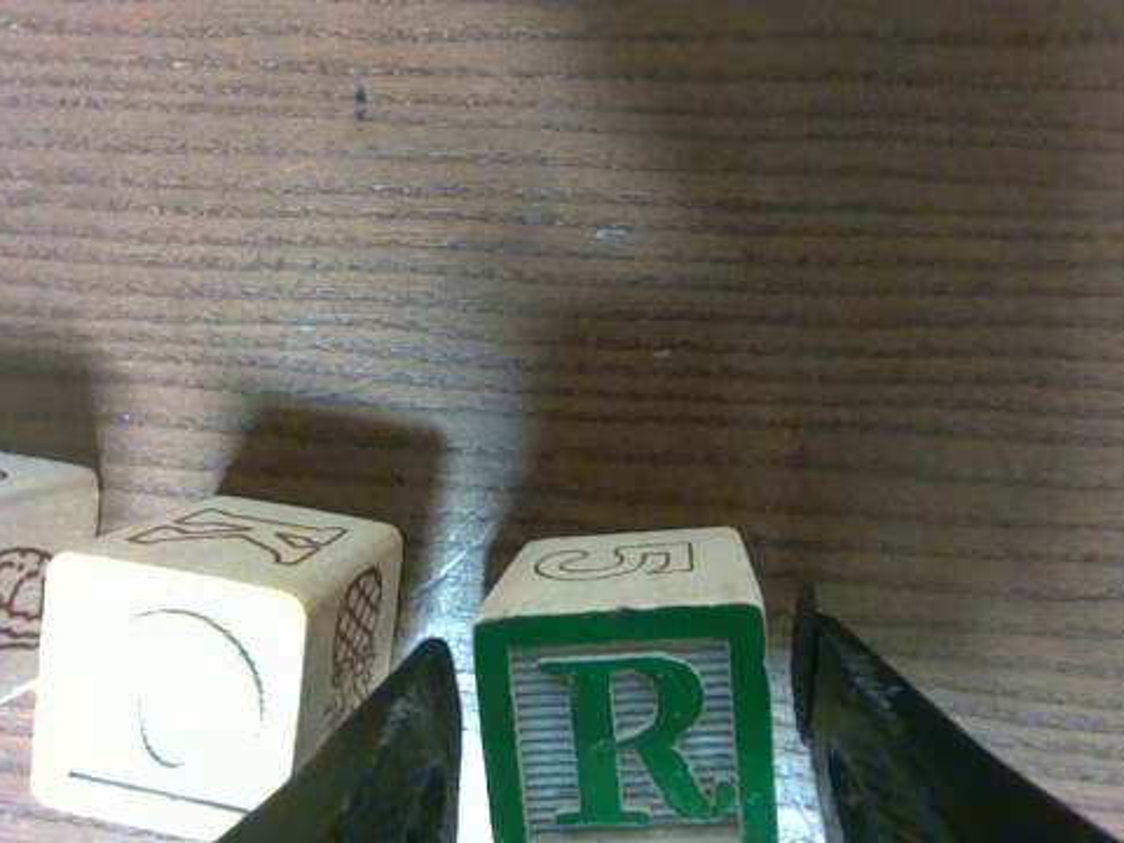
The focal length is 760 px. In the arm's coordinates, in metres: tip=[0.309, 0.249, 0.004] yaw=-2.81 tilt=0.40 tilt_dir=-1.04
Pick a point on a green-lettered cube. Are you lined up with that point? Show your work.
Green-lettered cube: at (624, 619)
Spot straight below the gripper: (606, 696)
Offset right in the image ≈ 0.003 m
Offset up in the image ≈ 0.016 m
Image right, in the arm's axes = (cos(yaw), sin(yaw)) = (cos(-2.81), sin(-2.81)) = (-0.946, -0.326)
Image up, in the arm's axes = (-sin(yaw), cos(yaw)) = (0.326, -0.946)
Move = offset right × image right + offset up × image up = 0.003 × (-0.946, -0.326) + 0.016 × (0.326, -0.946) = (0.002, -0.016) m
Target = tip + move = (0.309, 0.249) + (0.002, -0.016) = (0.311, 0.233) m
Length of the move = √(0.002² + (-0.016)²) = 0.016 m
Lined up (within 0.02 m)? 0.016 < 0.02, so yes
